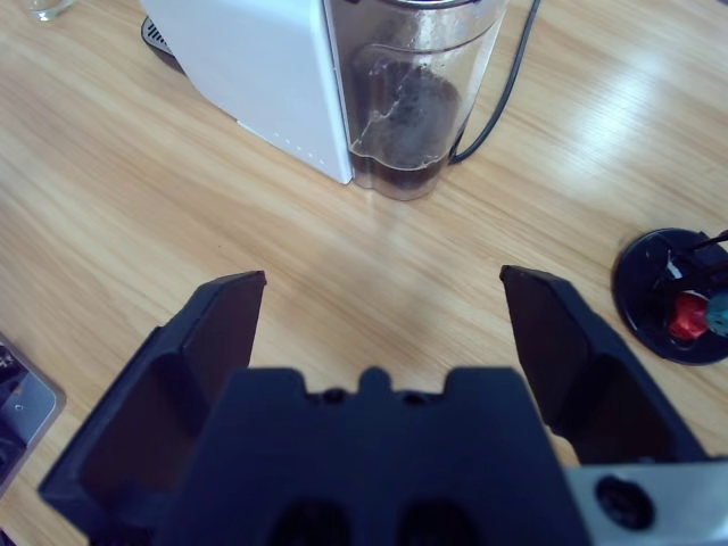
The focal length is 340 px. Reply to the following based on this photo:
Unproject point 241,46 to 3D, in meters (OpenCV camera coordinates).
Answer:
(-0.079, -0.147, 0.202)

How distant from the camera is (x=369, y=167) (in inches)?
10.48

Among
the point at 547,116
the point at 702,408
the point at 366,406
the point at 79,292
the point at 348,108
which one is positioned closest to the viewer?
the point at 366,406

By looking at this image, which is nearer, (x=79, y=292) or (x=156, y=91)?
(x=79, y=292)

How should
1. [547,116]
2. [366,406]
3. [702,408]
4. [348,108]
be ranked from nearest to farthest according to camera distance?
[366,406] → [348,108] → [702,408] → [547,116]

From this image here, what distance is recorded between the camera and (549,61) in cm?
32.4

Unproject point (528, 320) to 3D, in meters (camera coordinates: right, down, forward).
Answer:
(0.047, 0.009, 0.103)

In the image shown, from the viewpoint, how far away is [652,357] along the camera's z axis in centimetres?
25.8

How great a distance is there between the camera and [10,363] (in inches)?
9.71

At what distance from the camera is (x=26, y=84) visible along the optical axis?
0.334 metres

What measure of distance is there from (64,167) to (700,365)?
0.566 metres

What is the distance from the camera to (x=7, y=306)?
10.88 inches

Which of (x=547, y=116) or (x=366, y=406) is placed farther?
(x=547, y=116)

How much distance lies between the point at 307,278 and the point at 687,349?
0.298m

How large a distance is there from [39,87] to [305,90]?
1.121 ft

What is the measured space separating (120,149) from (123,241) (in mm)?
94

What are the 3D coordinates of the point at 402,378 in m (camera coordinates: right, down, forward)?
(0.022, 0.068, 0.258)

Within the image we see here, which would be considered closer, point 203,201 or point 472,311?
point 472,311

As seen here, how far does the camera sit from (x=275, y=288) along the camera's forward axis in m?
0.276

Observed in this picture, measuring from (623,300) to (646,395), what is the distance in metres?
0.246

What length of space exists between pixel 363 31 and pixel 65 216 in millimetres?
309

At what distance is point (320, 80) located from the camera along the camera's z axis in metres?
0.188

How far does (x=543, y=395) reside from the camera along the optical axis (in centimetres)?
9.1
